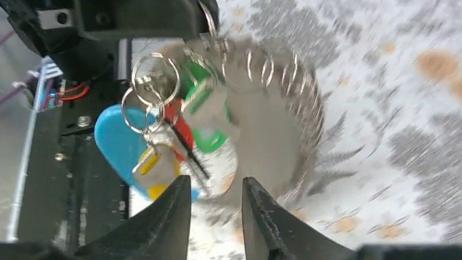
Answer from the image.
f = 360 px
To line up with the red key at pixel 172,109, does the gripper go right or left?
Left

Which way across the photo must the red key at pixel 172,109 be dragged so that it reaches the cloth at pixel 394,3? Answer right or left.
Right

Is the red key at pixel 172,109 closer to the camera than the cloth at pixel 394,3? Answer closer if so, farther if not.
Closer

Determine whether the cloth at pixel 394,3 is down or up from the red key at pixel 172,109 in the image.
Up

